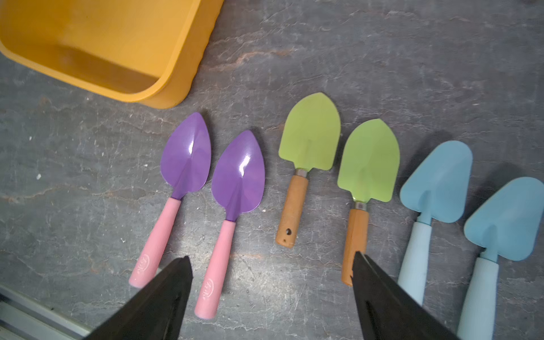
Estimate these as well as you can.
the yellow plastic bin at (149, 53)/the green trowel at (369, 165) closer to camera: the green trowel
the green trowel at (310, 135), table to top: 0.04 meters
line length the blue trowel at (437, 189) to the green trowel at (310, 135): 0.16 meters
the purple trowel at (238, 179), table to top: 0.04 meters
